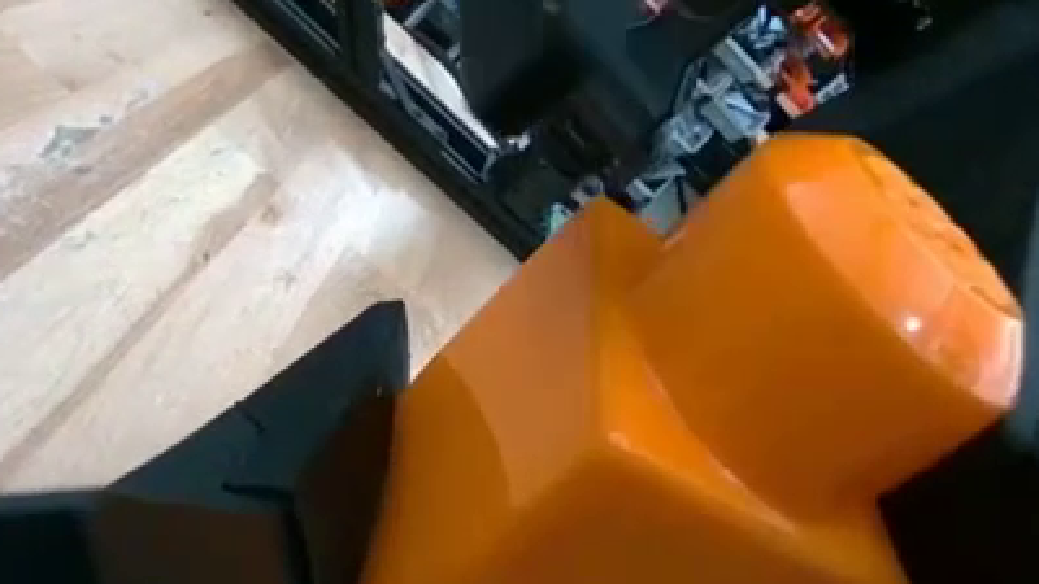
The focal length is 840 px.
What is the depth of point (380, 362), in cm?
8.9
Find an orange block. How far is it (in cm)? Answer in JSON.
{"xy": [666, 421], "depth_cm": 6.6}
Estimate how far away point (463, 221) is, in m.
0.559
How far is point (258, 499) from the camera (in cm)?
6.1
